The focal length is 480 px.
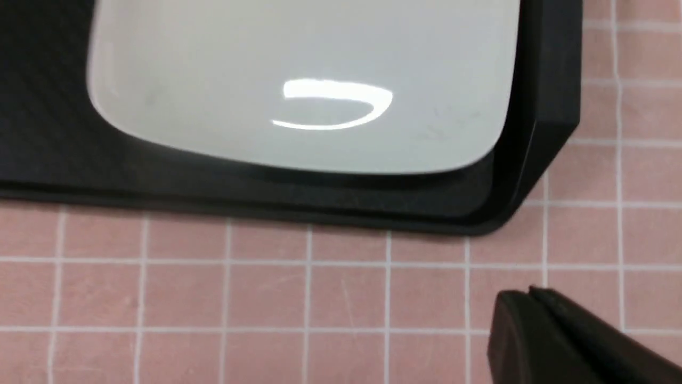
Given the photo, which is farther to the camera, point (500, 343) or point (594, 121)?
point (594, 121)

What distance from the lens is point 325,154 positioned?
276 millimetres

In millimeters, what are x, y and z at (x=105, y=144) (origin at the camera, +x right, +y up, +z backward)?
(-142, 32, -282)

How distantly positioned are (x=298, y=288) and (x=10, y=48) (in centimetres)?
22.0

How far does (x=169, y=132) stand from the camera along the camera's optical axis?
0.269 m

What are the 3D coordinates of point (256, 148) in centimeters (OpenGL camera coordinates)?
(-5.3, 2.9, -27.2)

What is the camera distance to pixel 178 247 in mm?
285

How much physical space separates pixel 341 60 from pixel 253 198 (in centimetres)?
9.8

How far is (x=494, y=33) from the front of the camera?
0.289m

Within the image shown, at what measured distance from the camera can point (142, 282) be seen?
0.282 m

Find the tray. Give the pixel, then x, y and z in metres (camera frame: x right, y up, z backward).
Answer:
(549, 106), at (0.111, 0.052, -0.270)

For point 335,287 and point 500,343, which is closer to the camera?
point 500,343

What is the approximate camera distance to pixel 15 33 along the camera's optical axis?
11.16 inches

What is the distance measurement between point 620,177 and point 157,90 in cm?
28.5

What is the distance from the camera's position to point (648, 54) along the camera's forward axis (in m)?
0.311

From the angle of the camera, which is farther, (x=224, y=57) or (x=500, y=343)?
(x=224, y=57)

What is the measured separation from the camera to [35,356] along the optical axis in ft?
0.904

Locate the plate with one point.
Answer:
[298, 80]

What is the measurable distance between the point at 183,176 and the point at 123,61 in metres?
0.072
